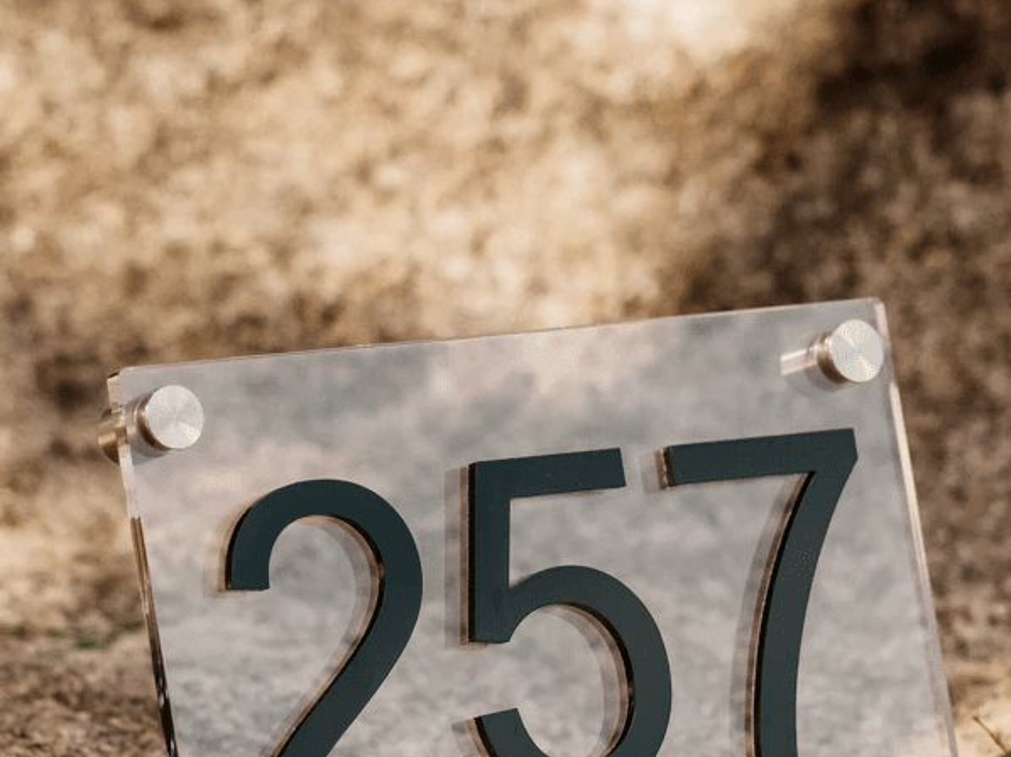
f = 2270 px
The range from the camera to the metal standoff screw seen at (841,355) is 575 mm.
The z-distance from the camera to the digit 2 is 547 mm.
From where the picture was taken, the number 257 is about 558 mm away.
